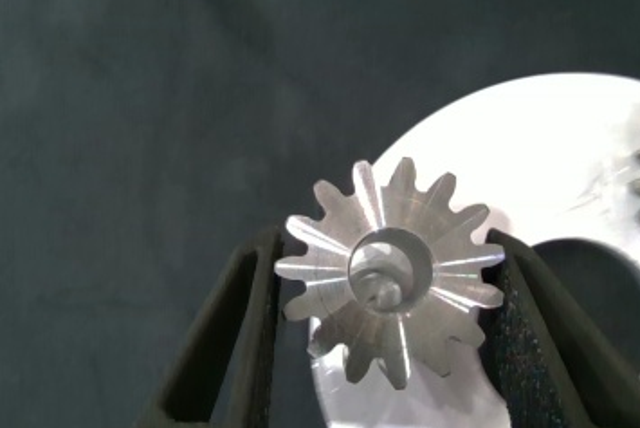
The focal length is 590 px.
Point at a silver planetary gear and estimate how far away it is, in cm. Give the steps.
Pixel: (393, 260)
Edges: (356, 165), (419, 362)
Apparent span = √((419 - 356)² + (362 - 165)²) = 207 px
Real span ≈ 3.8 cm
Distance = focal length × real span / apparent span = 590 × 3.8 / 207 = 10.8 cm
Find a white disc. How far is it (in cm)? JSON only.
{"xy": [538, 139], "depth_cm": 15.6}
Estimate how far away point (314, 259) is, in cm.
10.8
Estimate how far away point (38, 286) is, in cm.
16.9
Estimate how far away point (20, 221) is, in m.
0.168
